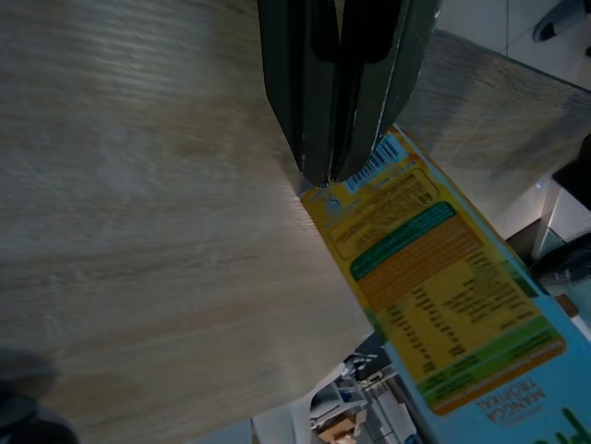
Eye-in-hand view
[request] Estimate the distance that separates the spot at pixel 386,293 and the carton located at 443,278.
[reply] Close to 3 cm.
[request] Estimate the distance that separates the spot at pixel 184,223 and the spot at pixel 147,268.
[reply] Close to 4 cm.
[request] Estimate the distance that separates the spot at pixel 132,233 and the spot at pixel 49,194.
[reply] Close to 5 cm.
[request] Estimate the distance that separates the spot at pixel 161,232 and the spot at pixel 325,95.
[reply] Close to 17 cm.
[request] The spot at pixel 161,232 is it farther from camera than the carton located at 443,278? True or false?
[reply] True.
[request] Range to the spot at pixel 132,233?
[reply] Estimated at 20 cm.
